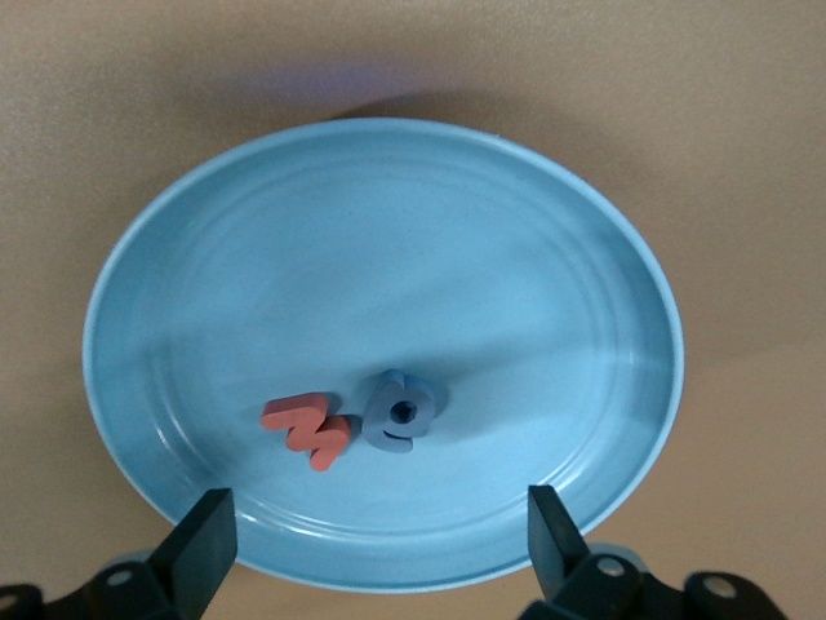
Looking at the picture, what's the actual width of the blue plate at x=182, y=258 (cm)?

18.7

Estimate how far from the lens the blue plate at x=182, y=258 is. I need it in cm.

15.5

